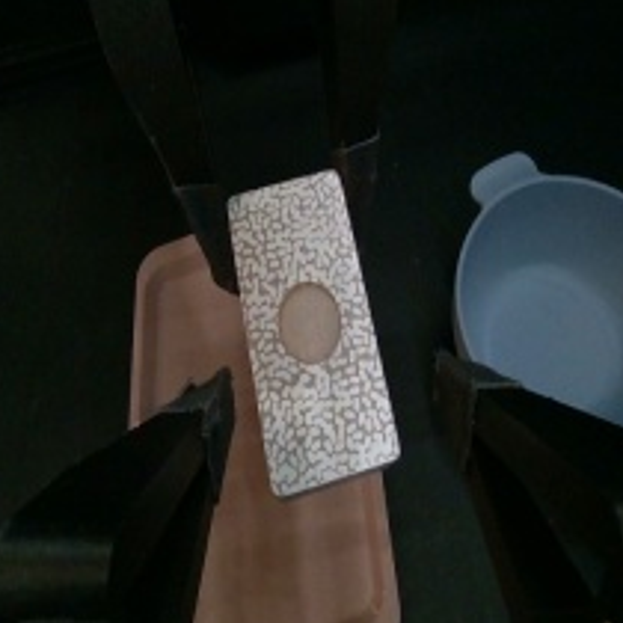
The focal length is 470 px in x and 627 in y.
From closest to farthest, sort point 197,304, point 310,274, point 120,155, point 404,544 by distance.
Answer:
point 310,274, point 404,544, point 197,304, point 120,155

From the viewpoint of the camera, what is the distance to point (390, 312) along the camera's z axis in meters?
0.317

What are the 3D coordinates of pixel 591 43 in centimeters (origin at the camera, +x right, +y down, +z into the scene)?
(23.3, -16.7, 38.7)

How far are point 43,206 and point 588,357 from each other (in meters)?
0.430

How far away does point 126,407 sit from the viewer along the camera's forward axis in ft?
1.052

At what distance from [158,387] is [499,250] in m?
0.233

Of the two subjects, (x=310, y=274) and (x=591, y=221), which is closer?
(x=310, y=274)

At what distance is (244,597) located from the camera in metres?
0.256

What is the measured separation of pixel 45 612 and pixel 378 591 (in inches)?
8.55

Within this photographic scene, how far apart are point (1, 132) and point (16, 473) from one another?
27.3 centimetres

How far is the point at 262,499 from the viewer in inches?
10.86

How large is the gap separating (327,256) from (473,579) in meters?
0.186

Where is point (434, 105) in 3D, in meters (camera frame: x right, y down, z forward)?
(0.101, -0.127, 0.384)

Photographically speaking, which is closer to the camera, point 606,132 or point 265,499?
point 265,499

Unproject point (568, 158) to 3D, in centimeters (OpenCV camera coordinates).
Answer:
(19.1, -8.5, 34.6)

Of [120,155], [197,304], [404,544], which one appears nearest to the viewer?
[404,544]

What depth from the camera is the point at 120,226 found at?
0.384 m

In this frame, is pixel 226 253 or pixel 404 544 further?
pixel 404 544

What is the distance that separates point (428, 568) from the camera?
0.837ft

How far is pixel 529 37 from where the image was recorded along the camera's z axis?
0.398 metres

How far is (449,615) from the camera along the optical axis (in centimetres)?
24.5

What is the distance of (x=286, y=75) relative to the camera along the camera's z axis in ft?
1.402
